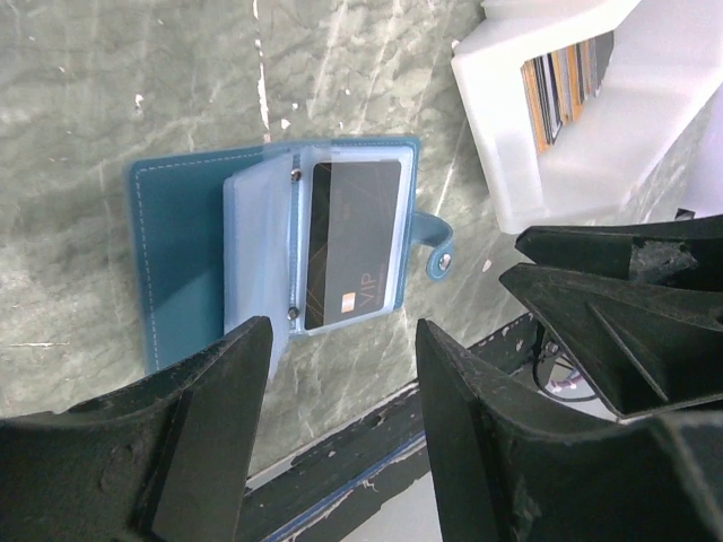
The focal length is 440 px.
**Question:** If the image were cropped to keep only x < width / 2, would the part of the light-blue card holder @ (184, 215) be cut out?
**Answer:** No

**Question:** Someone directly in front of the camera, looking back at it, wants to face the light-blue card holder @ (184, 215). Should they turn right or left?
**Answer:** Right

